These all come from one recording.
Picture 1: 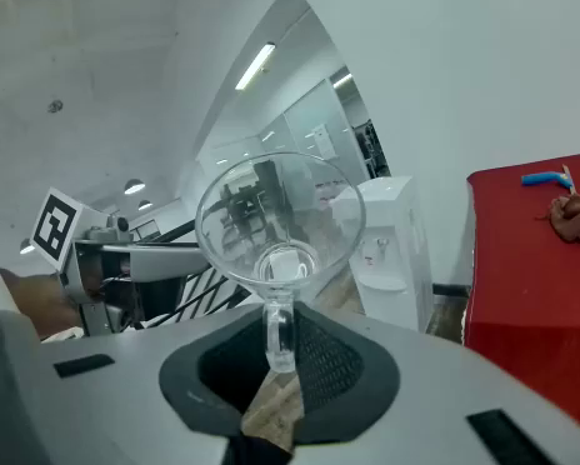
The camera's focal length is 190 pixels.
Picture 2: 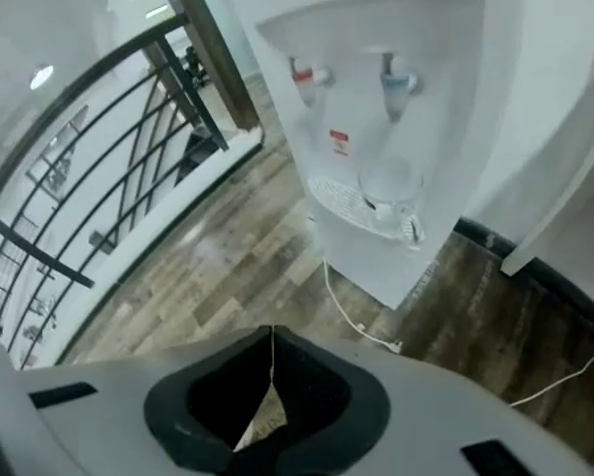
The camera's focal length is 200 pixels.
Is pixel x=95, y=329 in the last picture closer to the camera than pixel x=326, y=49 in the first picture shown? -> Yes
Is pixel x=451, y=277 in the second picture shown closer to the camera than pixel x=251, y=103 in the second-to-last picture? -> Yes
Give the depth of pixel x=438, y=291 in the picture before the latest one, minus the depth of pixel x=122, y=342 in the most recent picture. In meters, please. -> 0.201 metres
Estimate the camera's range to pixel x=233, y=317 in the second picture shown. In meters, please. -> Approximately 0.786 metres
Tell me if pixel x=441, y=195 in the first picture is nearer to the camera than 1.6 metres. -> Yes
